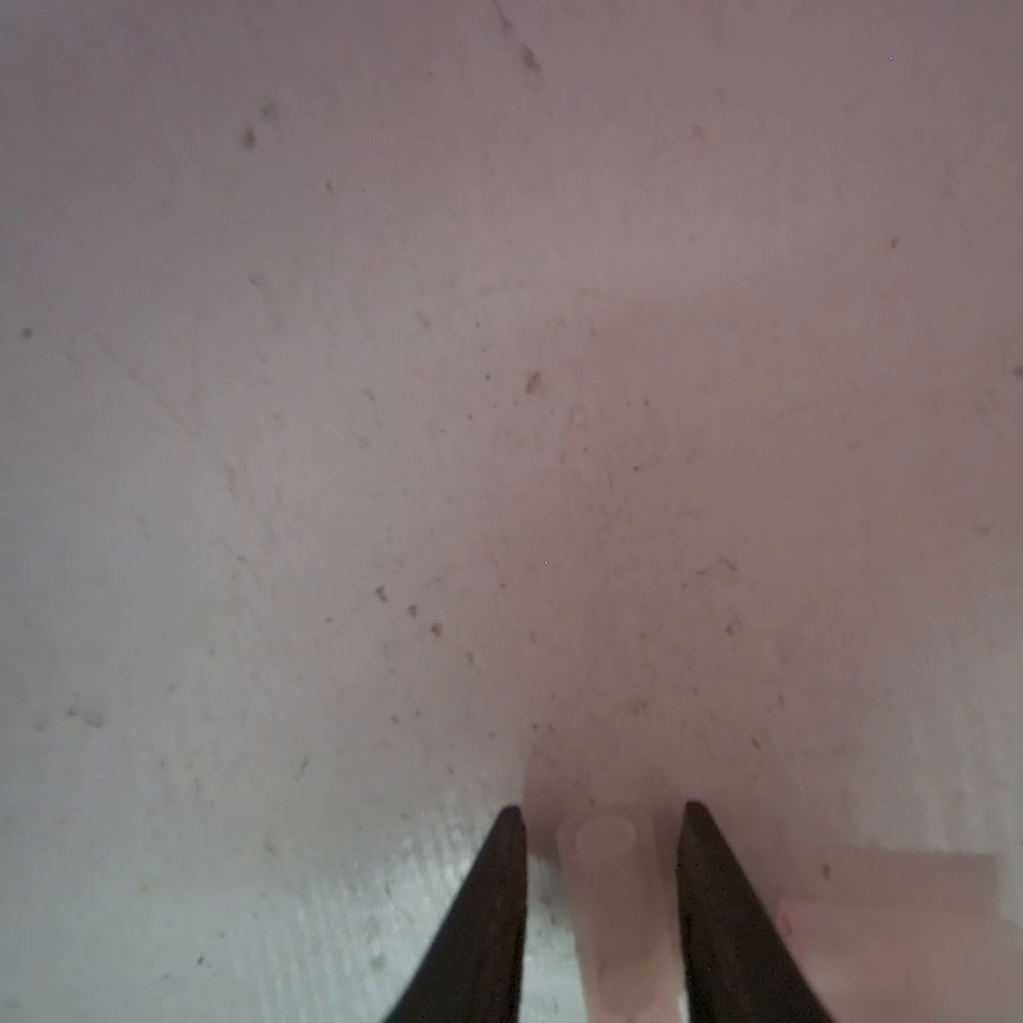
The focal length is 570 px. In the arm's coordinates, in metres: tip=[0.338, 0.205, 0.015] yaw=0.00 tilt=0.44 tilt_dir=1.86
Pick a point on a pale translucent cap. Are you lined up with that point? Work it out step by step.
Pale translucent cap: at (609, 885)
Where the gripper would land: (589, 818)
Gap right in the picture ≈ 0.004 m
Gap up in the picture ≈ -0.010 m
Picture right, in the arm's axes = (cos(yaw), sin(yaw)) = (cos(0.00), sin(0.00)) = (1.000, 0.000)
Picture up, in the arm's axes = (-sin(yaw), cos(yaw)) = (0.000, 1.000)
Move = gap right × picture right + gap up × picture up = 0.004 × (1.000, 0.000) + (-0.010) × (0.000, 1.000) = (0.004, -0.010) m
Target = tip + move = (0.338, 0.205) + (0.004, -0.010) = (0.342, 0.195) m
Distance to move = √(0.004² + (-0.010)²) = 0.011 m
Lined up (within 0.02 m)? 0.011 < 0.02, so yes
